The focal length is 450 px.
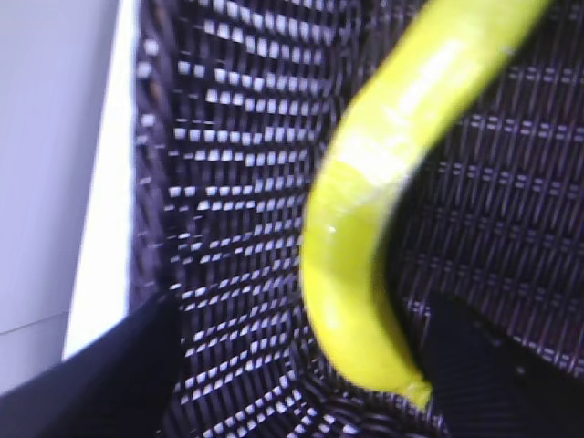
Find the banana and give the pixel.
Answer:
[392, 164]

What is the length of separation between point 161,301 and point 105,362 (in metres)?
0.027

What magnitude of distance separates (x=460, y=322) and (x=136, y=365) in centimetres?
6.9

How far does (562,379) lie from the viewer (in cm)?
7.7

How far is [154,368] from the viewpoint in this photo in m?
0.102

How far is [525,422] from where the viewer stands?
0.231 feet

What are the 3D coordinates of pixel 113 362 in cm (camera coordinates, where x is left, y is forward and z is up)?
(3.4, 8.4, -2.9)

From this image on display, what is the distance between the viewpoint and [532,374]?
7.8cm

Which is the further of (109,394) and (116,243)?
(116,243)

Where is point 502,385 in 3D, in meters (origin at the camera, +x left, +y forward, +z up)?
(-0.036, 0.079, -0.031)

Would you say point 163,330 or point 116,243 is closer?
point 163,330

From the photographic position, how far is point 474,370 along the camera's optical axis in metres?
0.090

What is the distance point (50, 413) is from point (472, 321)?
0.081 m

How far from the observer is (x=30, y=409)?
6.8 cm

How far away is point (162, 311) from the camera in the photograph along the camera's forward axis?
10.6 centimetres

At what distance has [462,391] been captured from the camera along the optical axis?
96mm

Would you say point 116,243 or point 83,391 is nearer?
point 83,391
